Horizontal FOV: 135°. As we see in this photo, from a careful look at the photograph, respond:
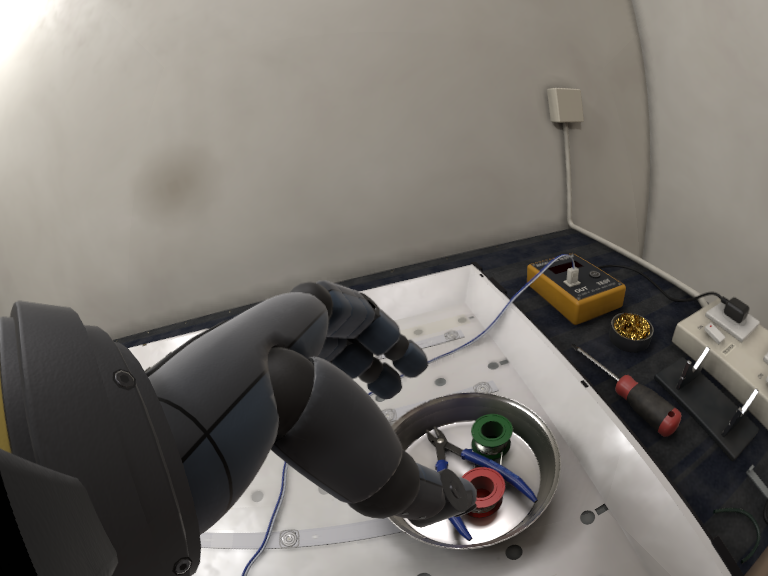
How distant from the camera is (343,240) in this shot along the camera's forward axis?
0.753 meters

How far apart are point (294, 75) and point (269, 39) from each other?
107 mm

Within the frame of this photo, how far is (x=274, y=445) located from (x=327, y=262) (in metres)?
0.719

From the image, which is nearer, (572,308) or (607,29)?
(572,308)

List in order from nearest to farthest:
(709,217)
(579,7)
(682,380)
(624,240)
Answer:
1. (682,380)
2. (579,7)
3. (709,217)
4. (624,240)

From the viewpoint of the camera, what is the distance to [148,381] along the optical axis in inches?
1.71

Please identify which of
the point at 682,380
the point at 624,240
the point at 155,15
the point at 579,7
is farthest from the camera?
the point at 624,240

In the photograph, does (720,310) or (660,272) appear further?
(660,272)

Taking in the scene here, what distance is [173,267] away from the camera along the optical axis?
0.705 meters

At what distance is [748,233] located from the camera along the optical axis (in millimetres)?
464

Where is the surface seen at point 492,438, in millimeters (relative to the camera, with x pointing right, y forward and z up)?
(99, 266, -138)

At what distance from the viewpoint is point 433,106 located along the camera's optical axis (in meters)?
0.646

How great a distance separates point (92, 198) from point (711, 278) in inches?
69.14

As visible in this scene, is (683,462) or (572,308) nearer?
(683,462)

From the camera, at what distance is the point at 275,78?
0.567 m

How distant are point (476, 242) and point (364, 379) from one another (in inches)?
27.98

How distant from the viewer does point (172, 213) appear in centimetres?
64.9

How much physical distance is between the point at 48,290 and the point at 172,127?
69.8 cm

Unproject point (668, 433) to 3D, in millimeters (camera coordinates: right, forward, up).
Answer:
(314, 237, -161)

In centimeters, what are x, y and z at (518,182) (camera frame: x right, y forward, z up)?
(34.3, 75.4, 26.9)

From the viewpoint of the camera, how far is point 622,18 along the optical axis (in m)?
0.553

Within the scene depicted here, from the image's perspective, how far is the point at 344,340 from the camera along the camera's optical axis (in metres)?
0.151

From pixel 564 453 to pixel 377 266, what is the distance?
61.9 cm
